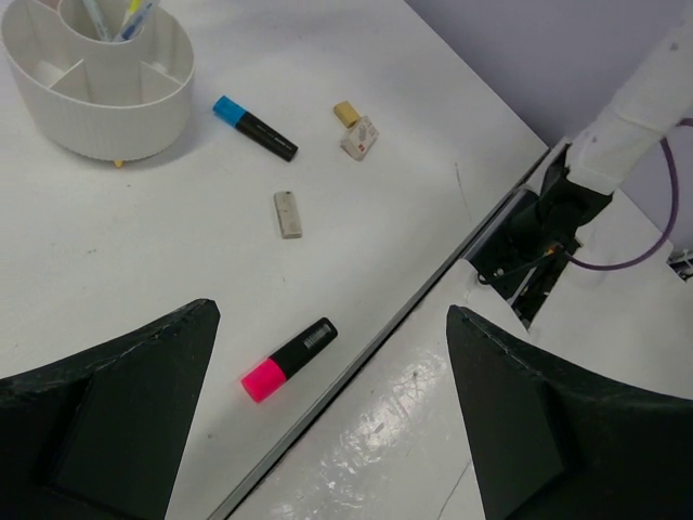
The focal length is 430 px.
The picture puts the pink highlighter at (289, 359) at a depth of 15.4in.
Comparing how far the point at (125, 393) and the metal strip at (388, 329) are from the camera, the farther is the metal strip at (388, 329).
Of the point at (426, 108) and the point at (388, 504), the more remote from the camera is the point at (426, 108).
The camera is separated from the point at (638, 179) by 28.2in.
Of the point at (76, 73) and the point at (565, 244), the camera is farther from the point at (565, 244).
The range from the camera to the point at (632, 85) is 14.7in.
